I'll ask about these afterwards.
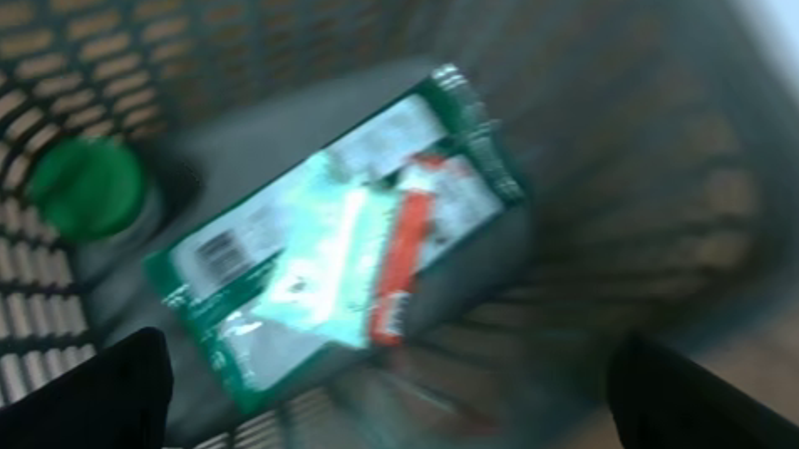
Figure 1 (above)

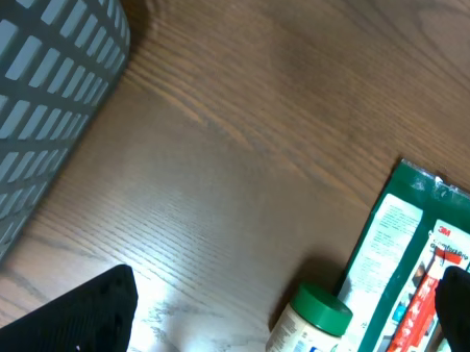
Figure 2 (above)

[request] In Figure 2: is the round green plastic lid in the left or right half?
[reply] Right
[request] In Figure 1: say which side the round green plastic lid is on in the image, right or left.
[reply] Left
